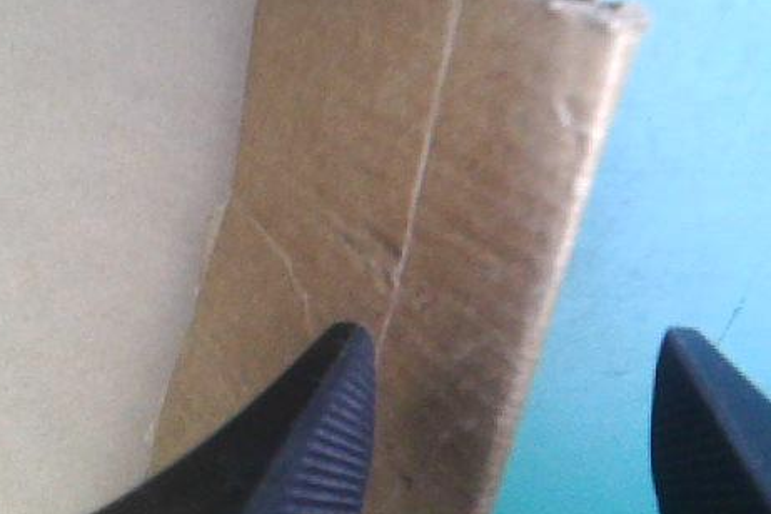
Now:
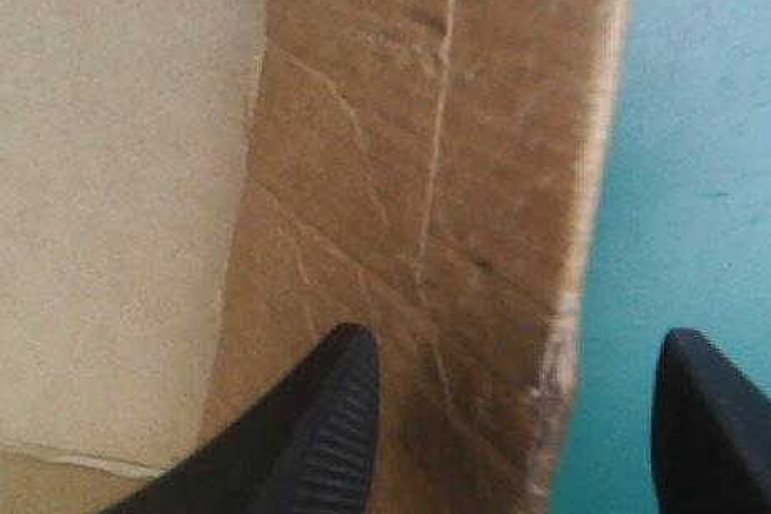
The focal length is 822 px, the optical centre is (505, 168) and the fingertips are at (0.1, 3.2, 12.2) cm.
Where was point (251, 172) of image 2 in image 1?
[198, 315]
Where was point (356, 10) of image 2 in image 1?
[320, 205]
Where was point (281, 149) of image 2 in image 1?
[230, 304]
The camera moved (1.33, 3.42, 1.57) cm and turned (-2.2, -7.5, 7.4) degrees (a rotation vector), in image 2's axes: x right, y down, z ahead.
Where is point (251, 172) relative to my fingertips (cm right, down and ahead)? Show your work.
Same point in image 1: (198, 315)
Lens distortion: small
Without the rotation = (198, 315) rotated by (2.2, 7.5, -7.4) degrees = (335, 308)
Parallax in y = 308 - 172 = 136 px
Pixels from centre = 308 - 168 = 140 px
Depth = (focal length * move down - pixels from centre * move ahead) / parallax = (822 * 3.42 - 140 * 1.57) / 136 = (2811.24 - 219.8) / 136 = 2591.44 / 136 = 19.1 cm
Right of the camera = (x - centre x) * depth / focal length = (251 - 505) * 19.1 / 822 = -5.9 cm
Down from the camera = (y - centre y) * depth / focal length = (172 - 168) * 19.1 / 822 = 0.1 cm
From the fingertips = (right, down, depth) - fingertips = (-5.9, 0.1, 19.1) - (0.1, 3.2, 12.2) = (-6.0, -3.1, 6.9) cm
Between the fingers? no
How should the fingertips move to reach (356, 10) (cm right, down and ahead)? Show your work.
Same point in image 1: (320, 205)
Lens distortion: small
Without the rotation = (320, 205) rotated by (2.2, 7.5, -7.4) degrees = (434, 189)
Parallax in y = 189 - 10 = 179 px
Pixels from centre = 189 - 168 = 21 px
Depth = (focal length * move down - pixels from centre * move ahead) / parallax = (822 * 3.42 - 21 * 1.57) / 179 = (2811.24 - 32.97) / 179 = 2778.27 / 179 = 15.5 cm
Right of the camera = (x - centre x) * depth / focal length = (356 - 505) * 15.5 / 822 = -2.8 cm
Down from the camera = (y - centre y) * depth / focal length = (10 - 168) * 15.5 / 822 = -3.0 cm
From the fingertips = (right, down, depth) - fingertips = (-2.8, -3.0, 15.5) - (0.1, 3.2, 12.2) = (-2.9, -6.2, 3.3) cm
Between the fingers? no
